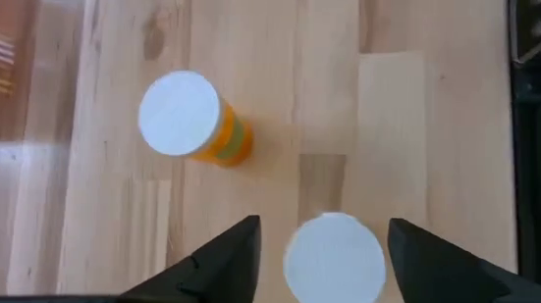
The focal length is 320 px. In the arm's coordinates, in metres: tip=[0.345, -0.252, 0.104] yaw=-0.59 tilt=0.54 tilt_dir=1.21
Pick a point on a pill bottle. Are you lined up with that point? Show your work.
Pill bottle: pixel (192, 127)
Spot straight below the gripper: (334, 235)
Offset right in the image ≈ -0.069 m
Offset up in the image ≈ 0.053 m
Image right, in the arm's axes = (cos(yaw), sin(yaw)) = (cos(-0.59), sin(-0.59)) = (0.831, -0.556)
Image up, in the arm's axes = (-sin(yaw), cos(yaw)) = (0.556, 0.831)
Move = offset right * image right + offset up * image up = -0.069 * (0.831, -0.556) + 0.053 * (0.556, 0.831) = (-0.028, 0.082) m
New position = tip + move = (0.345, -0.252) + (-0.028, 0.082) = (0.317, -0.170) m
Distance to move = sqrt((-0.028)^2 + 0.082^2) = 0.087 m
Lined up (within 0.02 m)? 0.087 >= 0.02, so no
